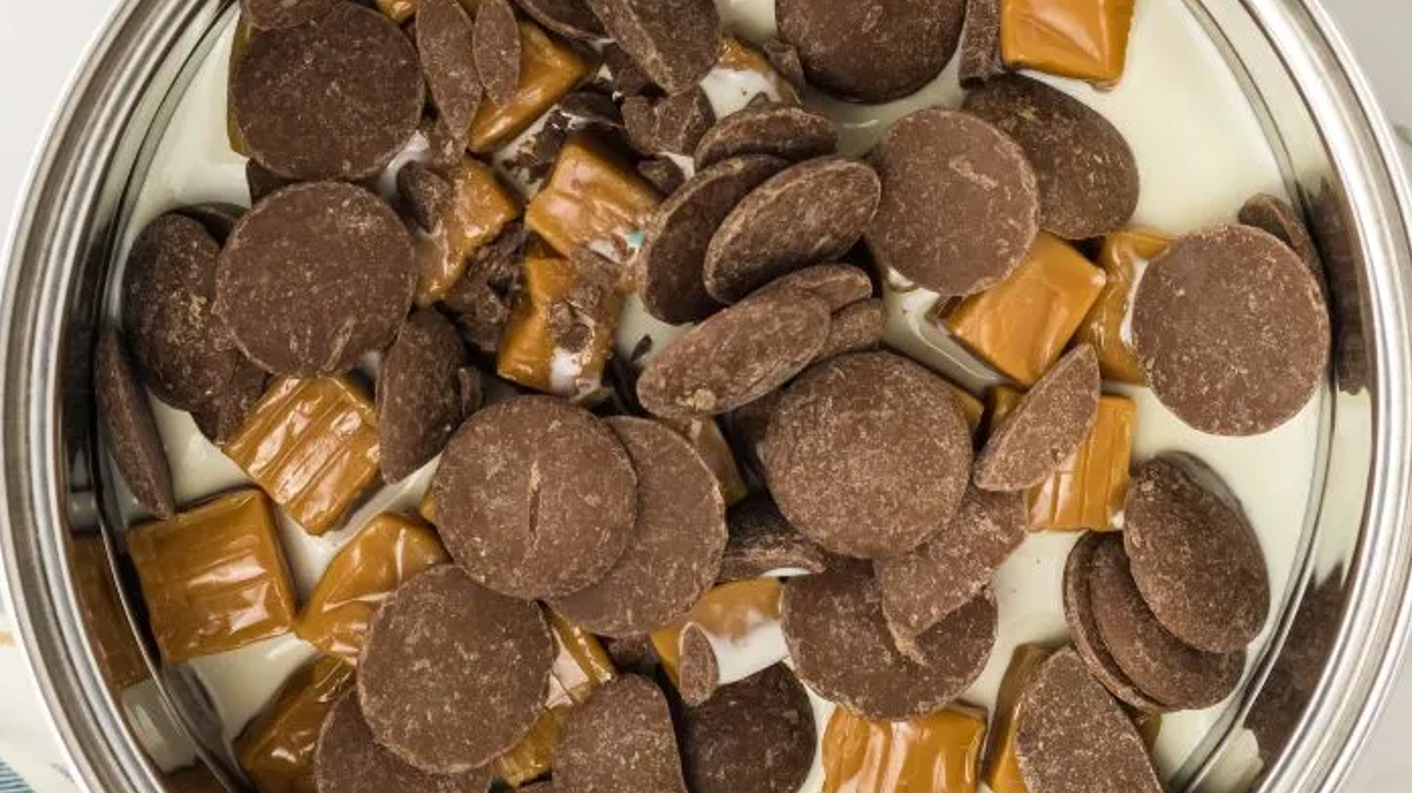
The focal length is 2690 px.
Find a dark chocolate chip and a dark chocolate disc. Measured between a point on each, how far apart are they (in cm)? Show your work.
Dark chocolate chip: pixel (656, 536), depth ≈ 39.0 cm
Dark chocolate disc: pixel (871, 647), depth ≈ 39.4 cm
Difference across the image ≈ 3.6 cm
Depth difference = 39.4 − 39.0 = 0.4 cm
Straight-line distance = √(difference across the image² + depth difference²) = √(3.6² + 0.4²) = 3.6 cm
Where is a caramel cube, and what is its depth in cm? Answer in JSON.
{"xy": [295, 749], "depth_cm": 40.6}
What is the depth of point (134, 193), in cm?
39.8
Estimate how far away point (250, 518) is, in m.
0.398
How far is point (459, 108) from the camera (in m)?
0.389
